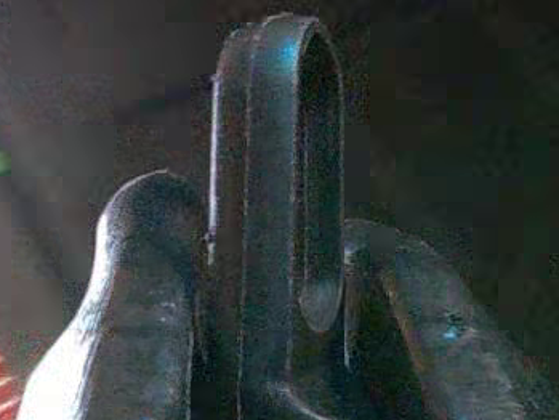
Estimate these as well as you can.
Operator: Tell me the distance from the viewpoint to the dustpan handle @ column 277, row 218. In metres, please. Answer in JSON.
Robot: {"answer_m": 0.075}
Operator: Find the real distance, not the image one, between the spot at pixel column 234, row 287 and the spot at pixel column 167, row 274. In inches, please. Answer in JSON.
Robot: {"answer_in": 0.3}
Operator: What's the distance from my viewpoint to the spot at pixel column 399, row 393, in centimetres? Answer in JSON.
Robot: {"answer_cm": 6.6}
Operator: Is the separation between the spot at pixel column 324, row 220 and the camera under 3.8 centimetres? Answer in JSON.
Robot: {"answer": false}
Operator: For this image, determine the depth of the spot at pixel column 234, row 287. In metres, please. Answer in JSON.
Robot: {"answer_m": 0.074}
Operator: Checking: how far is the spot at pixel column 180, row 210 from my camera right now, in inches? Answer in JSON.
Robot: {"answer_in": 3.1}
